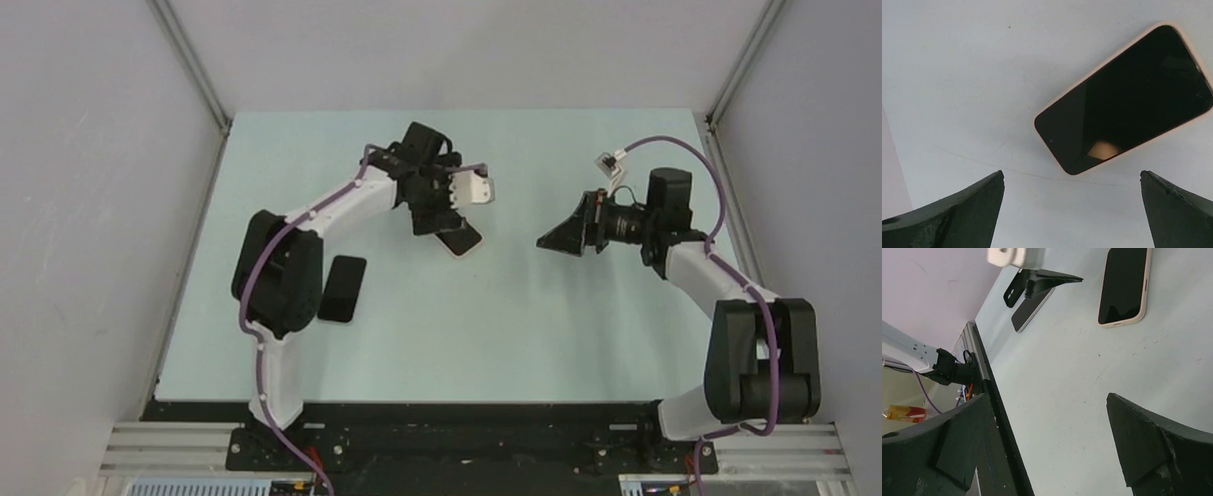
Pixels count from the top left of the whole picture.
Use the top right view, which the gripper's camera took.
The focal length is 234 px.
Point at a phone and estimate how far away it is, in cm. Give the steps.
Location: (1123, 98)
Opposite edges: (1053, 155), (1194, 61)
Span in pixels = √((1194 - 1053)² + (155 - 61)²) = 169 px
Real span ≈ 14.5 cm
Depth = focal length × real span / span in pixels = 234 × 14.5 / 169 = 20.1 cm
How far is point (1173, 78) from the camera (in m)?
0.168
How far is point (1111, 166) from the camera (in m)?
0.222
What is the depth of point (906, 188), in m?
0.387
